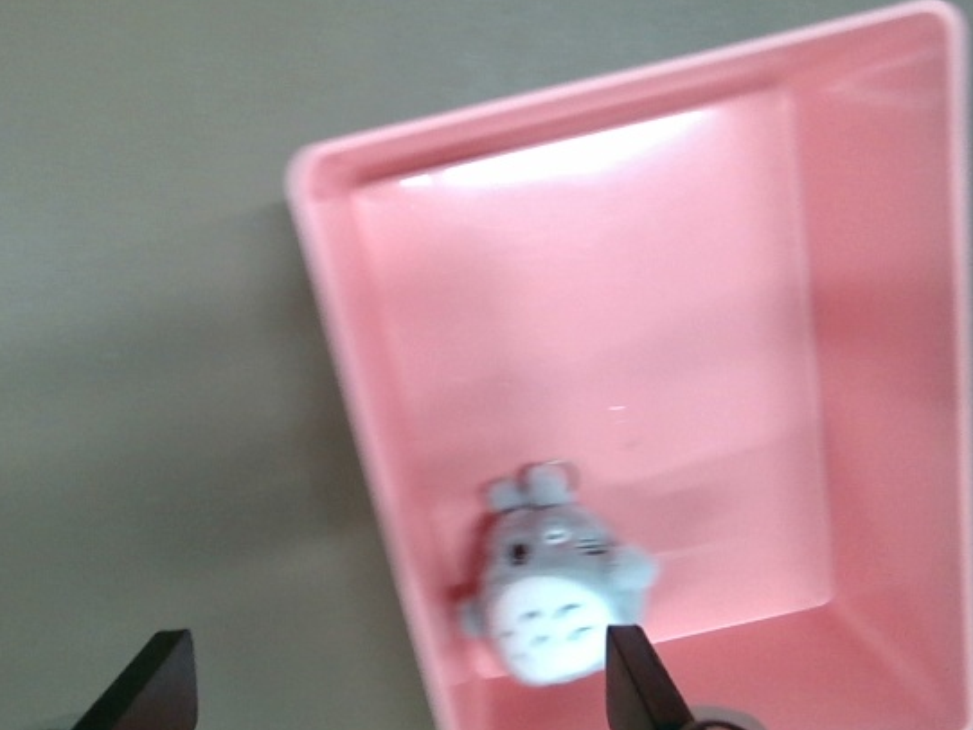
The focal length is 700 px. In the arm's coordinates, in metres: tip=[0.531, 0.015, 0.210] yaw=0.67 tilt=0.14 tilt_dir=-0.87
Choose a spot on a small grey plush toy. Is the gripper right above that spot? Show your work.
Small grey plush toy: pixel (560, 581)
Spot straight below the gripper: (419, 396)
Error right in the picture ~ 0.066 m
Error up in the picture ~ -0.075 m
Picture right, in the arm's axes = (cos(yaw), sin(yaw)) = (cos(0.67), sin(0.67)) = (0.784, 0.621)
Picture up, in the arm's axes = (-sin(yaw), cos(yaw)) = (-0.621, 0.784)
Move = error right * picture right + error up * picture up = 0.066 * (0.784, 0.621) + (-0.075) * (-0.621, 0.784) = (0.098, -0.018) m
Goal = tip + move = (0.531, 0.015) + (0.098, -0.018) = (0.629, -0.003) m
Length of the move = sqrt(0.098**2 + (-0.018)**2) = 0.100 m
Lined up (within 0.02 m)? 0.100 >= 0.02, so no
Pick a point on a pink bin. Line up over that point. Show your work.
Pink bin: pixel (680, 275)
Spot straight below the gripper: (419, 396)
Error right in the picture ~ 0.136 m
Error up in the picture ~ 0.062 m
Picture right, in the arm's axes = (cos(yaw), sin(yaw)) = (cos(0.67), sin(0.67)) = (0.784, 0.621)
Picture up, in the arm's axes = (-sin(yaw), cos(yaw)) = (-0.621, 0.784)
Move = error right * picture right + error up * picture up = 0.136 * (0.784, 0.621) + 0.062 * (-0.621, 0.784) = (0.068, 0.133) m
Goal = tip + move = (0.531, 0.015) + (0.068, 0.133) = (0.599, 0.148) m
Length of the move = sqrt(0.068**2 + 0.133**2) = 0.149 m
Lined up before moving (within 0.02 m)? 0.149 >= 0.02, so no
